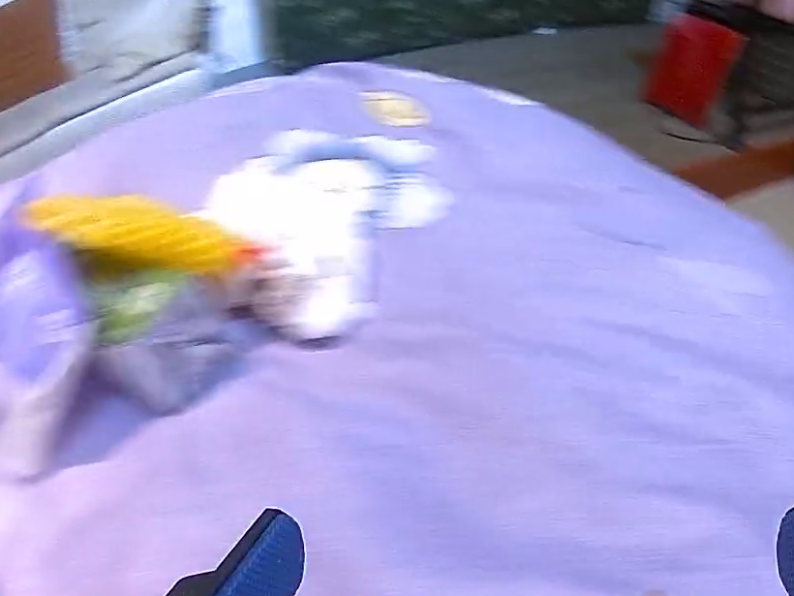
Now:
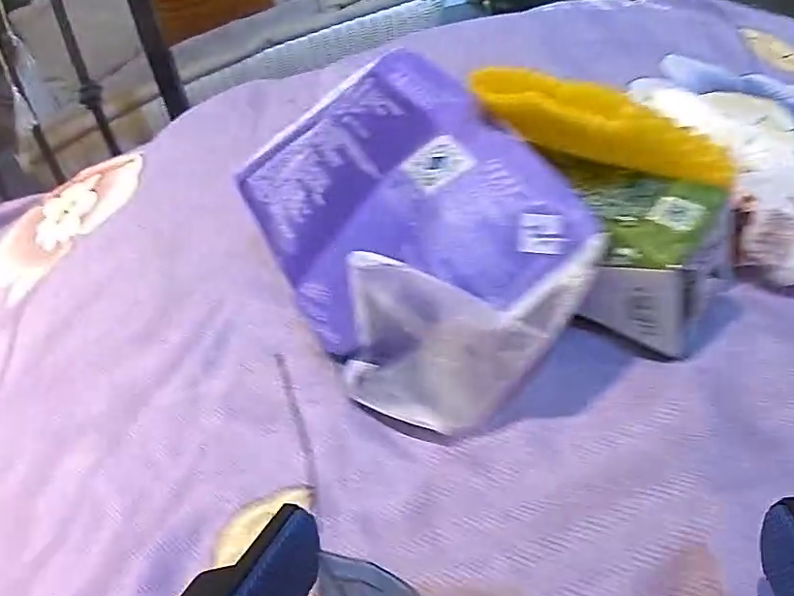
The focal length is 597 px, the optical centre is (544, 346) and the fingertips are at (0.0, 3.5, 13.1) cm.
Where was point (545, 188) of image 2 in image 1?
[69, 290]
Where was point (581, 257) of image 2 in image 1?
[84, 341]
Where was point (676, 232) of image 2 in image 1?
[145, 312]
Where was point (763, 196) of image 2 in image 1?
[296, 260]
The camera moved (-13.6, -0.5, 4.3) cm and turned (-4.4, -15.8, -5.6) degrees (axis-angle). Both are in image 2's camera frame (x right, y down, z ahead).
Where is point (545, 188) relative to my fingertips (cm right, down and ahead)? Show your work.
Same point in image 1: (69, 290)
Lens distortion: too large to triangulate
Depth by eye ~ 18.2 cm
Right of the camera = (x - centre x) * depth / focal length = (545 - 544) * 18.2 / 597 = 0.0 cm
Down from the camera = (y - centre y) * depth / focal length = (188 - 346) * 18.2 / 597 = -4.8 cm
From the fingertips = (right, down, depth) - fingertips = (0.0, -4.8, 18.2) - (0.0, 3.5, 13.1) = (0.0, -8.3, 5.1) cm
Between the fingers? no
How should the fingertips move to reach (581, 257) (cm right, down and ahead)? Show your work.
Same point in image 1: (84, 341)
Lens distortion: too large to triangulate
Depth by eye ~ 16.9 cm
Right of the camera = (x - centre x) * depth / focal length = (581 - 544) * 16.9 / 597 = 1.0 cm
Down from the camera = (y - centre y) * depth / focal length = (257 - 346) * 16.9 / 597 = -2.5 cm
From the fingertips = (right, down, depth) - fingertips = (1.0, -2.5, 16.9) - (0.0, 3.5, 13.1) = (1.0, -6.0, 3.8) cm
Between the fingers? no
